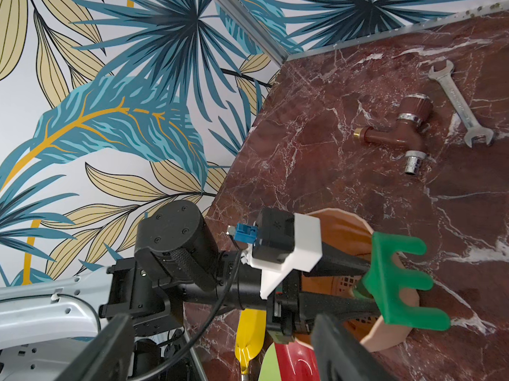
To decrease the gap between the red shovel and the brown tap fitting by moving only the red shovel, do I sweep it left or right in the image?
Right
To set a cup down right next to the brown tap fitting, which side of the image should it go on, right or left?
Right
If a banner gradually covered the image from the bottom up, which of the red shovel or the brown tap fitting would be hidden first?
The red shovel
